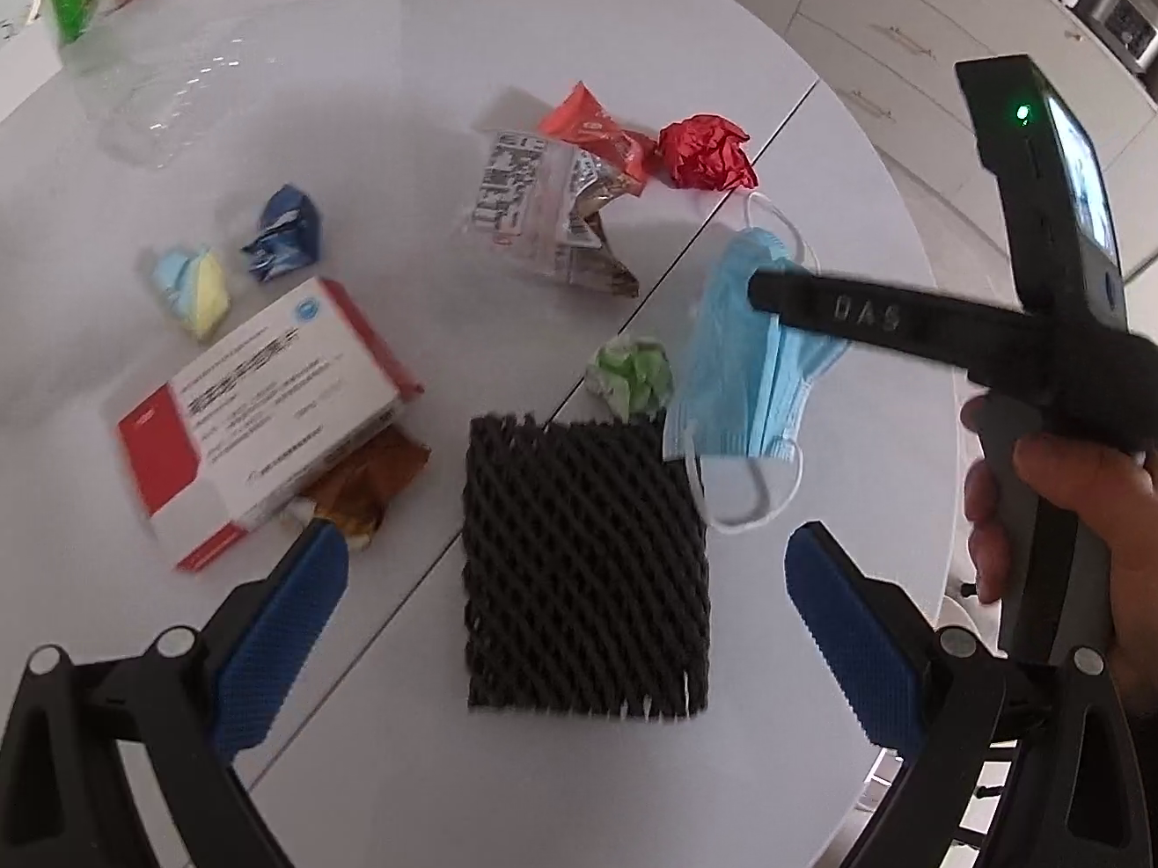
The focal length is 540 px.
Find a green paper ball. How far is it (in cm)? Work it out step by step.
Location: (633, 373)
Opposite edges: (621, 337), (635, 417)
Apparent size = √((635 - 621)² + (417 - 337)²) = 81 px
Physical size ≈ 3.5 cm
Distance from the camera = focal length · physical size / apparent size = 540 · 3.5 / 81 = 23.3 cm
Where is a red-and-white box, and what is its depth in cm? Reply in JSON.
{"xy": [259, 418], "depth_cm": 20.3}
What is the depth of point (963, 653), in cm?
6.0
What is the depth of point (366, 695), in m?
0.184
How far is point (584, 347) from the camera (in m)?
0.263
